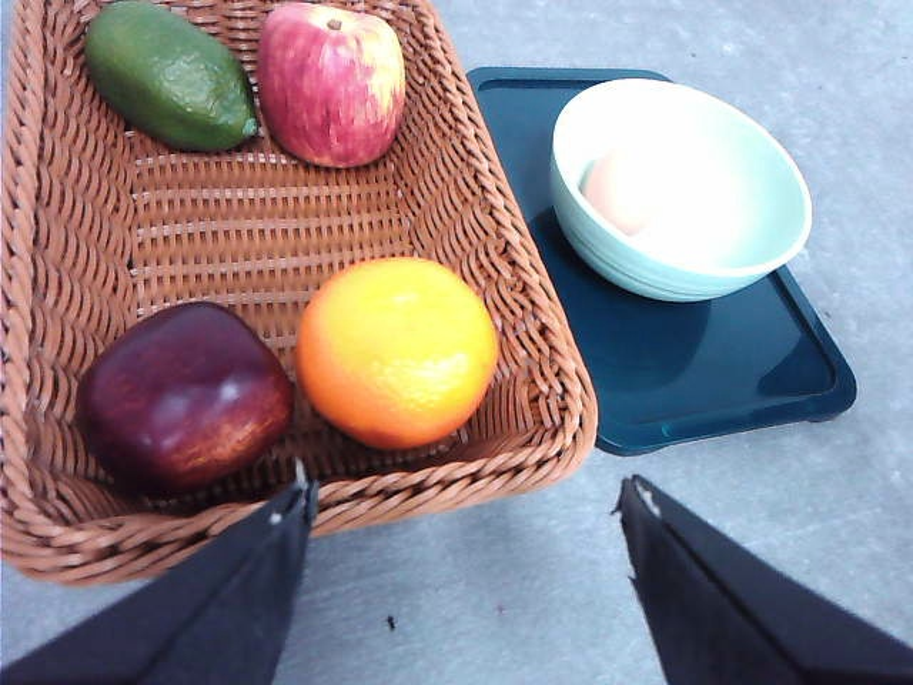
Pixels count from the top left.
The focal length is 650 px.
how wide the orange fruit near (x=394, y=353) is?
~7.4 centimeters

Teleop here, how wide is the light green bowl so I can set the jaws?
~13.7 centimeters

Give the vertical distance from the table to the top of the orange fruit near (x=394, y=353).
~7.3 centimeters

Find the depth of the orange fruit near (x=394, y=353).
~22.6 centimeters

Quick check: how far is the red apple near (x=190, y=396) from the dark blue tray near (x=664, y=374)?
~22.6 centimeters

